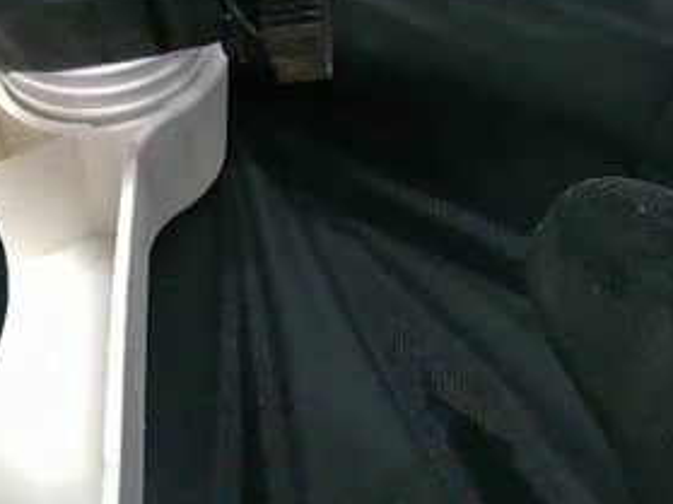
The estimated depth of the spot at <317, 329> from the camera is 177 millimetres.
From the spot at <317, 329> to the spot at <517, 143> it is 66 millimetres.
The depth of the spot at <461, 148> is 211 millimetres.
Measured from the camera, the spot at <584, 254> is 93 millimetres away.
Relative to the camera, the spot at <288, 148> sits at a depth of 210 millimetres.
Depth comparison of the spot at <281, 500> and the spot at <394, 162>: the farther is the spot at <394, 162>.
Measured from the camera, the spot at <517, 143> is 213 millimetres away.
